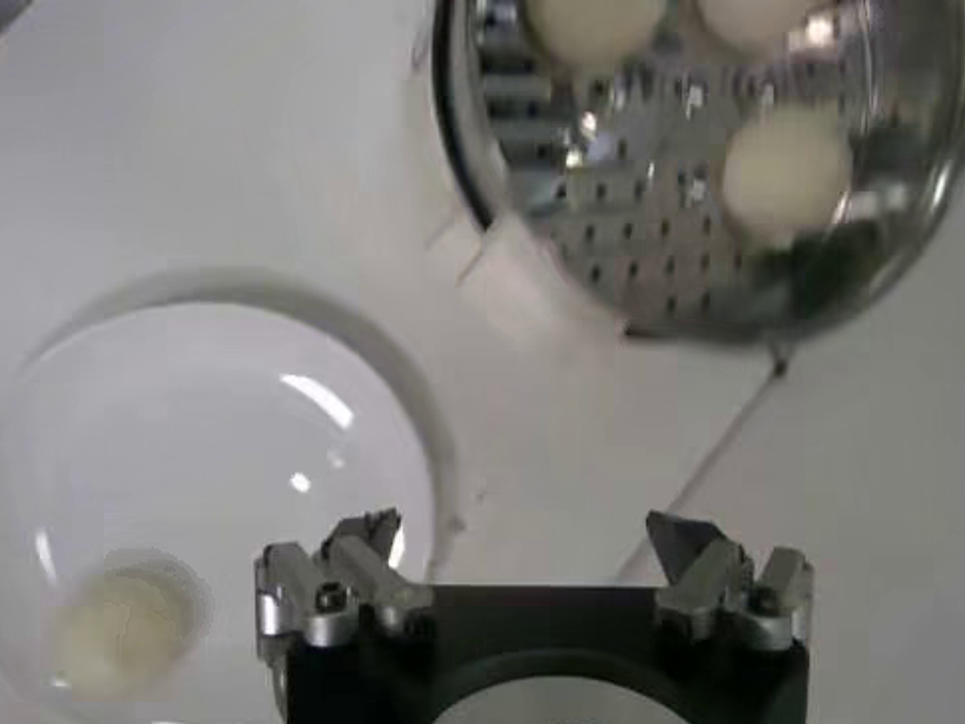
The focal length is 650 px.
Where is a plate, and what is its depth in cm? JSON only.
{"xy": [188, 441], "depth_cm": 45.7}
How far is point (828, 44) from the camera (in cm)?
40.7
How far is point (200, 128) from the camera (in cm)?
44.1
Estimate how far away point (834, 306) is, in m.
0.355
